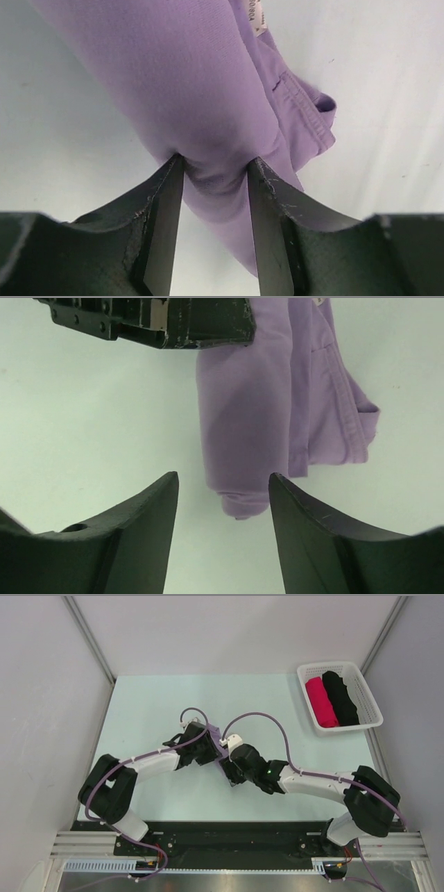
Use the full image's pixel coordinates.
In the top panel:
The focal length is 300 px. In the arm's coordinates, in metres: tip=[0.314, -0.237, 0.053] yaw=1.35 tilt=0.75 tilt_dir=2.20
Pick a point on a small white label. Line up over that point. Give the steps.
Small white label: pixel (252, 8)
Going straight down, the gripper lands at: (212, 161)
Offset right in the image ~ 0.056 m
Offset up in the image ~ 0.073 m
Image right, in the arm's axes = (cos(yaw), sin(yaw)) = (cos(1.35), sin(1.35)) = (0.219, 0.976)
Image up, in the arm's axes = (-sin(yaw), cos(yaw)) = (-0.976, 0.219)
Move = offset right * image right + offset up * image up = 0.056 * (0.219, 0.976) + 0.073 * (-0.976, 0.219) = (-0.059, 0.071) m
Goal = tip + move = (0.314, -0.237) + (-0.059, 0.071) = (0.255, -0.166) m
Length of the move = sqrt((-0.059)**2 + 0.071**2) = 0.092 m
Lined up already (within 0.02 m)? 0.092 >= 0.02, so no
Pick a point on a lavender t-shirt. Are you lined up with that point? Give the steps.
Lavender t-shirt: pixel (162, 40)
Going straight down, the gripper lands at: (212, 161)
Offset right in the image ~ -0.021 m
Offset up in the image ~ 0.059 m
Image right, in the arm's axes = (cos(yaw), sin(yaw)) = (cos(1.35), sin(1.35)) = (0.219, 0.976)
Image up, in the arm's axes = (-sin(yaw), cos(yaw)) = (-0.976, 0.219)
Move = offset right * image right + offset up * image up = -0.021 * (0.219, 0.976) + 0.059 * (-0.976, 0.219) = (-0.062, -0.008) m
Goal = tip + move = (0.314, -0.237) + (-0.062, -0.008) = (0.252, -0.245) m
Length of the move = sqrt((-0.062)**2 + (-0.008)**2) = 0.063 m
Lined up (within 0.02 m)? 0.063 >= 0.02, so no
